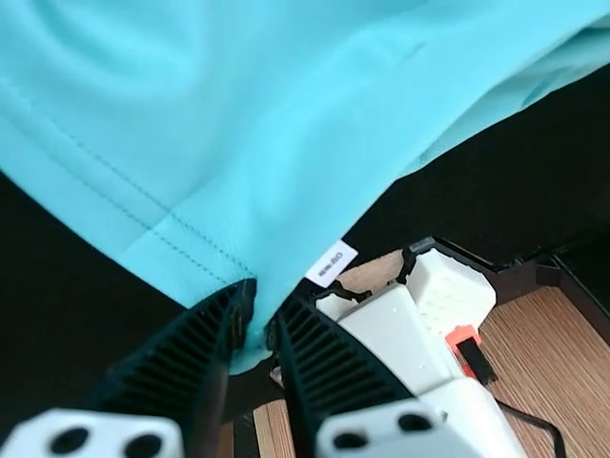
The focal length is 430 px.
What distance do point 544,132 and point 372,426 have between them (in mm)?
153

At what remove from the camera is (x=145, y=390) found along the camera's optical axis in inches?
3.25

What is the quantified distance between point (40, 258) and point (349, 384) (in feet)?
0.432

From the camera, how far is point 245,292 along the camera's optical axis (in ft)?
0.406

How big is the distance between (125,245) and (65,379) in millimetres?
110

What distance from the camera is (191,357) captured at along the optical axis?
0.094 meters

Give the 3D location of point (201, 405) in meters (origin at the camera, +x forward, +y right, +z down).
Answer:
(0.082, -0.017, 0.034)

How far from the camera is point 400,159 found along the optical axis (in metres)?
0.135

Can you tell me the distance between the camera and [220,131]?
138mm

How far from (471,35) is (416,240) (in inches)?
3.76

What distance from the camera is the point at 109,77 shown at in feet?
0.409

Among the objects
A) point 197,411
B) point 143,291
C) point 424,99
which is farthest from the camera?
point 143,291

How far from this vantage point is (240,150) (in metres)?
0.141

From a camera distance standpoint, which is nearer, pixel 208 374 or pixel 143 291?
pixel 208 374

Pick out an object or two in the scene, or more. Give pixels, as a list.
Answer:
- small white tag (333, 262)

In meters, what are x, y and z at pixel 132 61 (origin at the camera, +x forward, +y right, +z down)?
(0.124, -0.046, -0.046)

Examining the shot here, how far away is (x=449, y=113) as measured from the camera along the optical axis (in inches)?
5.19

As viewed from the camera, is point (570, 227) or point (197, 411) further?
point (570, 227)
